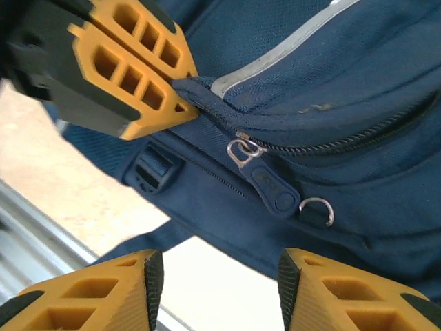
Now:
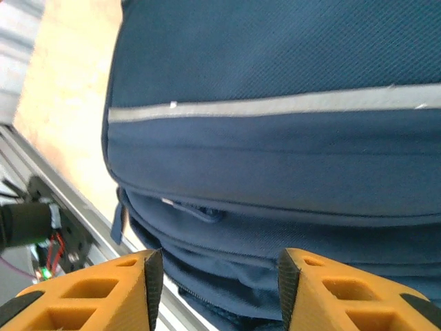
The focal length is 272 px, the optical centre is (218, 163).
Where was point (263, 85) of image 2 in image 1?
[247, 55]
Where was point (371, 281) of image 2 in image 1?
on the gripper
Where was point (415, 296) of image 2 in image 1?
on the gripper
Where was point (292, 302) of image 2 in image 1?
on the gripper
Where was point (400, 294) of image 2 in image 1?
on the gripper
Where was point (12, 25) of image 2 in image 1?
out of view
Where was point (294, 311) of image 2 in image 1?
on the gripper
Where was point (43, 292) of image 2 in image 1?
on the gripper
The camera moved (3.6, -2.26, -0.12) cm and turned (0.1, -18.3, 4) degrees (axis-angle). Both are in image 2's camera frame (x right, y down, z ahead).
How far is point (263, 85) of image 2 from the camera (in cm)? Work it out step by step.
Match in image 1: (247, 55)
Lens distortion: small
Corrected for the turn = (247, 55) rotated by (-0.1, 18.3, -4) degrees = (332, 41)
Shift in x = 332 - 263 = 69 px
Pixels from centre = 332 - 218 = 114 px
Depth = (focal length * move right - pixels from centre * move ahead) / shift = (272 * 3.6 - 114 * (-0.12)) / 69 = (979.2 - (-13.68)) / 69 = 992.88 / 69 = 14.4 cm
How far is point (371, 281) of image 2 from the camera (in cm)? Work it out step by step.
Match in image 1: it moves with the camera, so can't triangulate
Depth by eye ~ 6.8 cm
